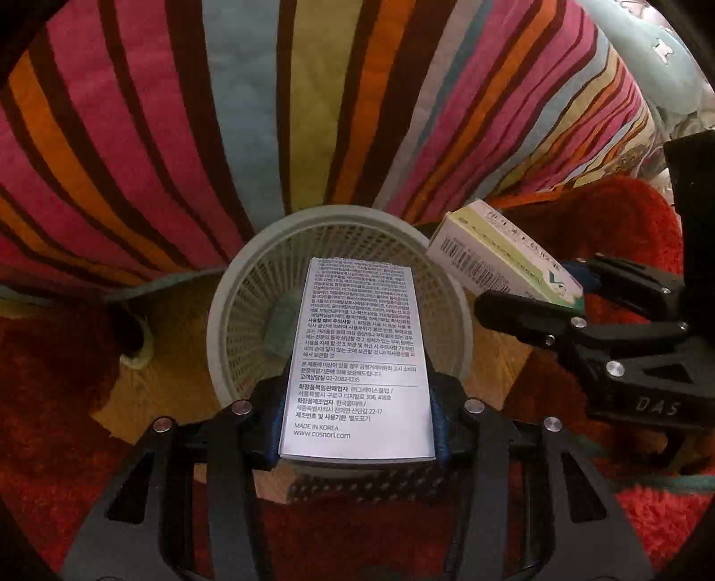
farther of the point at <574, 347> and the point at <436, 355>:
The point at <436, 355>.
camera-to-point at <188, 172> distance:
5 inches.
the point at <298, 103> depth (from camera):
4 inches.
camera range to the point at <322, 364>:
3 inches.
